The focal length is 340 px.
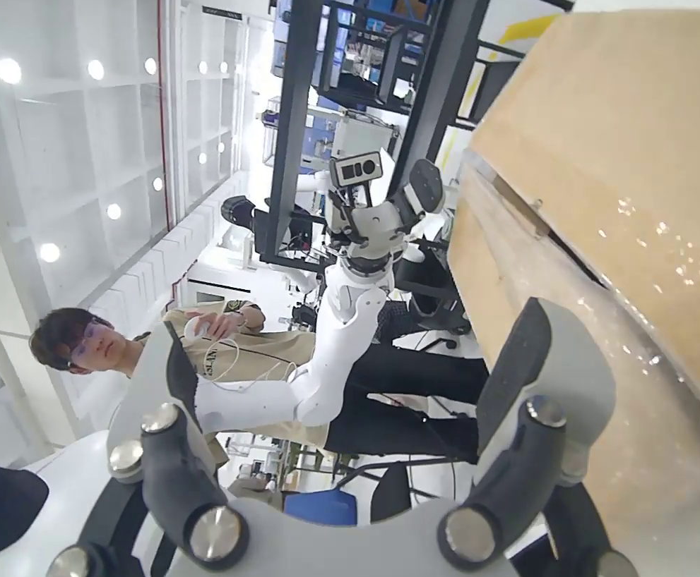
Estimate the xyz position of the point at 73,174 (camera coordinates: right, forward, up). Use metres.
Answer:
(-3.173, 3.835, 1.279)

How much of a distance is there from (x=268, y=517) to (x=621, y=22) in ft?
1.00

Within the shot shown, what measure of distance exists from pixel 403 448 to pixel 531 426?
1111 mm

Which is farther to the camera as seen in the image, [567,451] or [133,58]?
[133,58]

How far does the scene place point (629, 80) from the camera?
0.18 m

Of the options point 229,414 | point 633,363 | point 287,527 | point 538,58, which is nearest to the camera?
point 287,527

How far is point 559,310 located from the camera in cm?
9.1

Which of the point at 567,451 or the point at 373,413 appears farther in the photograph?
the point at 373,413

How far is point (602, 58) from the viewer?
0.20 metres

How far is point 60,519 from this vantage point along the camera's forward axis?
35.0 cm

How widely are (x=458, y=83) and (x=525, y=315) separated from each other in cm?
77.2

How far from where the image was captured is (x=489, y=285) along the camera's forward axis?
0.967 feet

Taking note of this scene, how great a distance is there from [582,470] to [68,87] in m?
5.07

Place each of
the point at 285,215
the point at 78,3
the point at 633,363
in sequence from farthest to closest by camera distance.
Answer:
the point at 78,3, the point at 285,215, the point at 633,363

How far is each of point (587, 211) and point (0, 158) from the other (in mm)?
4537

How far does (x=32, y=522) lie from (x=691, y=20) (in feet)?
2.18

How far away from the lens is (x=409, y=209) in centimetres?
39.8

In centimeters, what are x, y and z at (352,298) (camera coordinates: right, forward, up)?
(-0.3, 52.7, -2.4)

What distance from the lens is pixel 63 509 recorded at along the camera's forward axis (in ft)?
1.17

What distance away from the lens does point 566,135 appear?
226mm

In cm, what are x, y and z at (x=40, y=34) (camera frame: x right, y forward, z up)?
(-299.5, 306.9, 245.8)

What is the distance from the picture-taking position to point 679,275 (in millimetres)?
141
